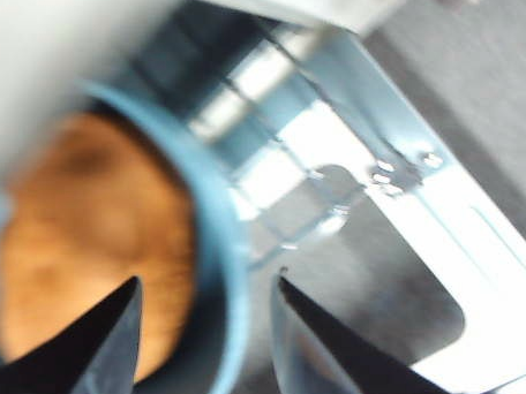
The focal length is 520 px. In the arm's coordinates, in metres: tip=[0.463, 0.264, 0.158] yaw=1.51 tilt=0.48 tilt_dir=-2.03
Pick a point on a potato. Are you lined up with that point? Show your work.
Potato: at (94, 242)
Going straight down, the gripper lands at: (217, 284)
Gap right in the picture ≈ -0.035 m
Gap up in the picture ≈ 0.008 m
Picture right, in the arm's axes = (cos(yaw), sin(yaw)) = (cos(1.51), sin(1.51)) = (0.061, 0.998)
Picture up, in the arm's axes = (-sin(yaw), cos(yaw)) = (-0.998, 0.061)
Move = gap right × picture right + gap up × picture up = -0.035 × (0.061, 0.998) + 0.008 × (-0.998, 0.061) = (-0.010, -0.034) m
Goal = tip + move = (0.463, 0.264) + (-0.010, -0.034) = (0.453, 0.230) m
Length of the move = √((-0.010)² + (-0.034)²) = 0.035 m
Lined up (within 0.02 m)? 0.035 ≥ 0.02, so no
